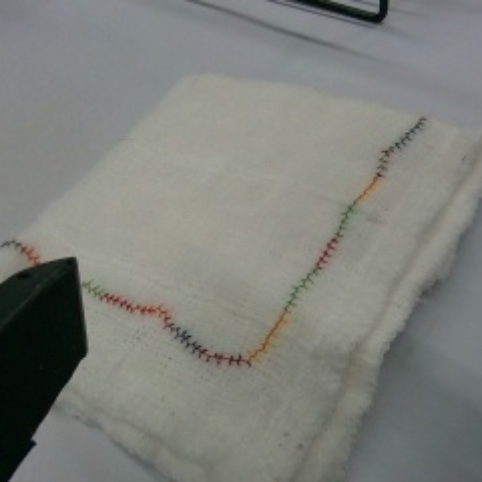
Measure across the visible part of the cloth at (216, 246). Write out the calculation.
Actual size ≈ 14.5 cm
Opposite edges: (114, 441), (300, 87)
Size in pixels = √((300 − 114)² + (441 − 87)²) = 400 px
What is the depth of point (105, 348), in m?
0.139
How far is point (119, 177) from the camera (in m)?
0.185
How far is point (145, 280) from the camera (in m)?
0.148
